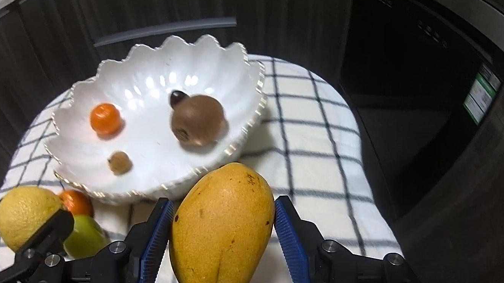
Consider two claims. First: the mango is farther from the lens than the small brown fruit at pixel 199,119. Second: the small brown fruit at pixel 199,119 is farther from the lens than the mango. Which one is wrong, the second claim or the first claim? The first claim
If you set aside whichever of the mango and the small brown fruit at pixel 199,119 is farther from the camera, is the mango what remains? Yes
